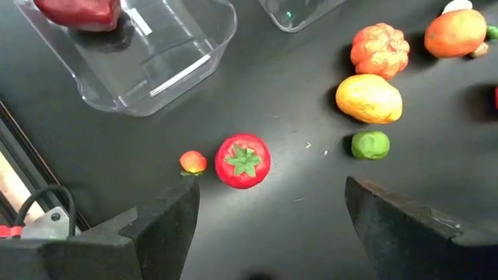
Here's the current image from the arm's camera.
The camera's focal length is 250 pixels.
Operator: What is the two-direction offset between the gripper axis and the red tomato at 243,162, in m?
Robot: It's 0.020 meters to the left and 0.066 meters down.
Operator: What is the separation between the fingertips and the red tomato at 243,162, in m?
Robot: Distance is 0.184 meters.
